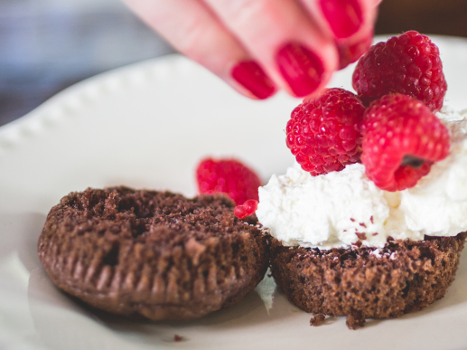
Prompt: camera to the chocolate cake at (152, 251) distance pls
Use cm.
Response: Approximately 20 cm

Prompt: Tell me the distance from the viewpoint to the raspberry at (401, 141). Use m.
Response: Approximately 0.20 m

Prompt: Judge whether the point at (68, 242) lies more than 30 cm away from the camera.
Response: No

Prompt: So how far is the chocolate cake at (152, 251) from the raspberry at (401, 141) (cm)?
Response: Approximately 6 cm

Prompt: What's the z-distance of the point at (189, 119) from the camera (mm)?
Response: Approximately 294 mm

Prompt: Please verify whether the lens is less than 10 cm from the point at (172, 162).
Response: No

